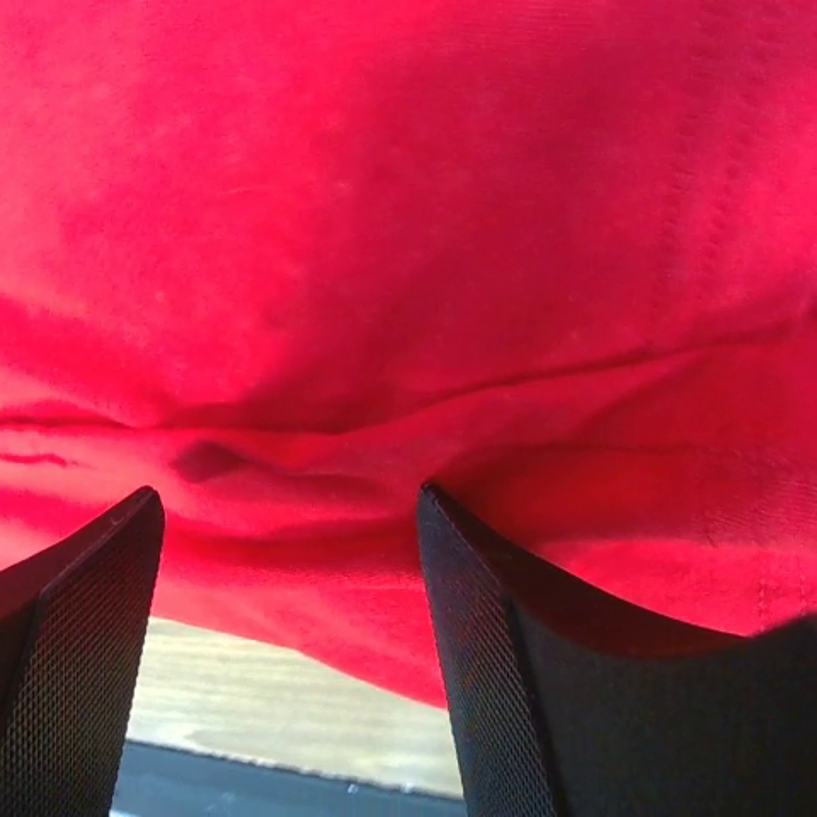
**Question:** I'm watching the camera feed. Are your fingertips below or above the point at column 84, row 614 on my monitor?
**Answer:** above

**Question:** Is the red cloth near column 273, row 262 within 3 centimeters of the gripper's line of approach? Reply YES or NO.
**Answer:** NO

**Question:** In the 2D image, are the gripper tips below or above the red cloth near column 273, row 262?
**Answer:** below

